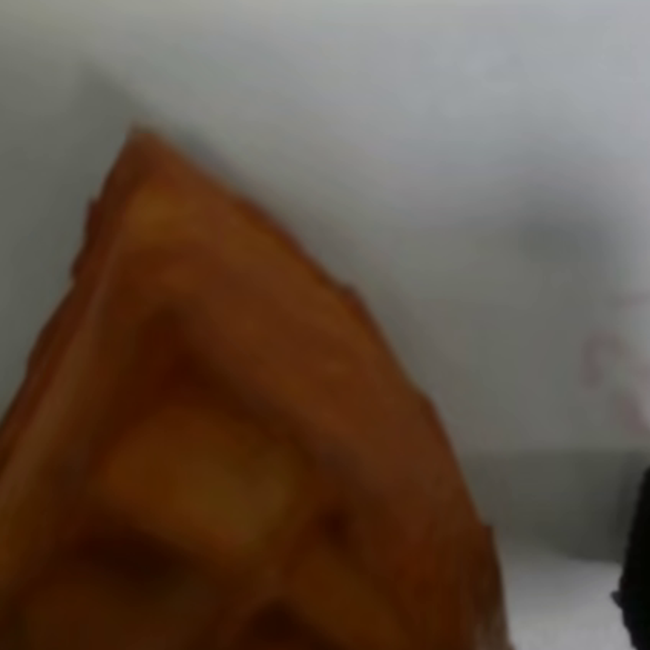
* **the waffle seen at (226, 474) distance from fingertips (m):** 0.032
